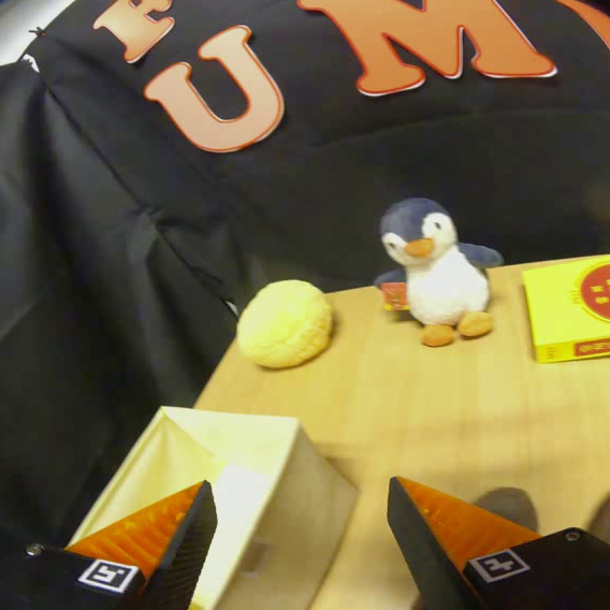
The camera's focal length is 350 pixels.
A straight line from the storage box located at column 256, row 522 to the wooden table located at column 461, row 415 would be 28.9cm long.
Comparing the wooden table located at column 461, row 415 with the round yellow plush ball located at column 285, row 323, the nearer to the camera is the wooden table.
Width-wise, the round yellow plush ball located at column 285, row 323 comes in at 14.6cm.
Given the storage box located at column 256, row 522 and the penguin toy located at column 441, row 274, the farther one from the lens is the penguin toy.
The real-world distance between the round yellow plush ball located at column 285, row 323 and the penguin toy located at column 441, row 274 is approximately 24.4cm.
